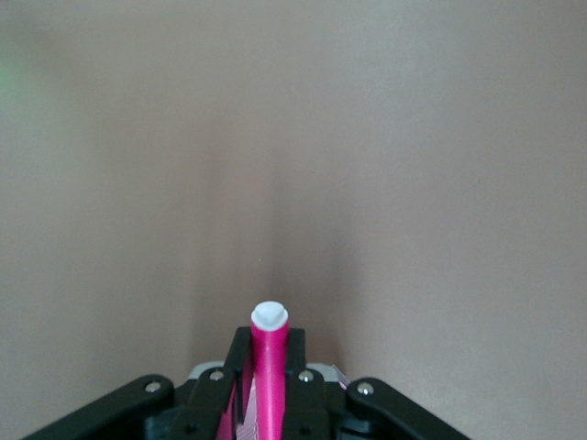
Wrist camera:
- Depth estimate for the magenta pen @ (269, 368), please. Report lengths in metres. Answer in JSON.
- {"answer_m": 0.139}
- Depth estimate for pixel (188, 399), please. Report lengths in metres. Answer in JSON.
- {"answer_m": 0.113}
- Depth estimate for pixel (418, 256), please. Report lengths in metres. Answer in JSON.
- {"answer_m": 0.288}
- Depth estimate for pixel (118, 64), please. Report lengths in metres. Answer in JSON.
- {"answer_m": 0.412}
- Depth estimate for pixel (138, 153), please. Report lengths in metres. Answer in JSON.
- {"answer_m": 0.367}
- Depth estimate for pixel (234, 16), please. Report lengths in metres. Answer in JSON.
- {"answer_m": 0.408}
